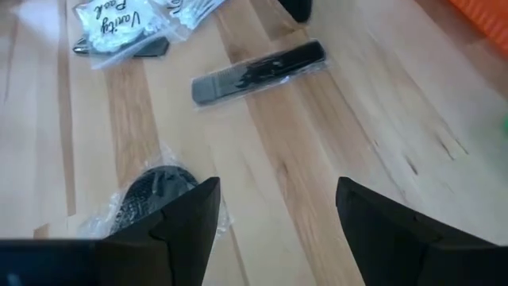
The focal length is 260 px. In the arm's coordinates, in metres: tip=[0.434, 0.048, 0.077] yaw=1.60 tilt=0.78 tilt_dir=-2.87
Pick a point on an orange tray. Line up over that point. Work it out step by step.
Orange tray: at (486, 12)
Spot straight below the gripper: (295, 214)
Offset right in the picture ≈ 0.149 m
Offset up in the picture ≈ 0.139 m
Picture right, in the arm's axes = (cos(yaw), sin(yaw)) = (cos(1.60), sin(1.60)) = (-0.029, 1.000)
Picture up, in the arm's axes = (-sin(yaw), cos(yaw)) = (-1.000, -0.029)
Move = offset right × picture right + offset up × picture up = 0.149 × (-0.029, 1.000) + 0.139 × (-1.000, -0.029) = (-0.143, 0.145) m
New position = tip + move = (0.434, 0.048) + (-0.143, 0.145) = (0.291, 0.193) m
Length of the move = √((-0.143)² + 0.145²) = 0.204 m
Lined up to begin with (within 0.02 m)? 0.204 ≥ 0.02, so no
